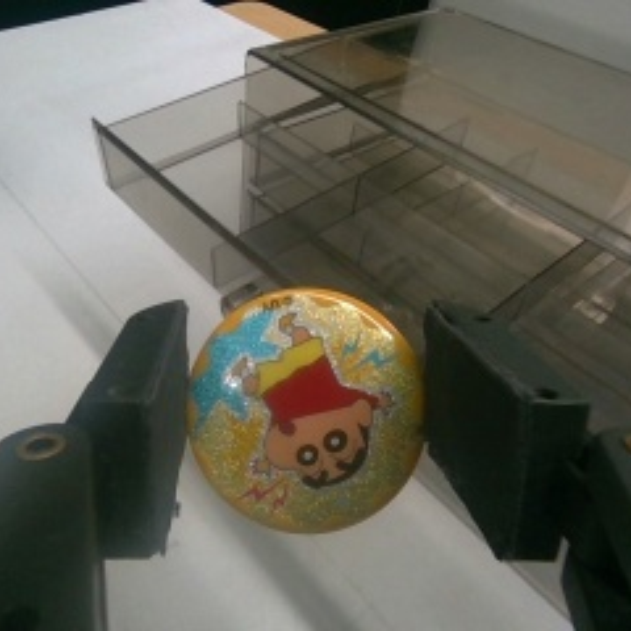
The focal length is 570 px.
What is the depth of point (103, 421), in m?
0.070
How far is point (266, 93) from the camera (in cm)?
23.5
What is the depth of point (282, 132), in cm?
23.5
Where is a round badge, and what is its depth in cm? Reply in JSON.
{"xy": [306, 400], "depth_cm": 8.5}
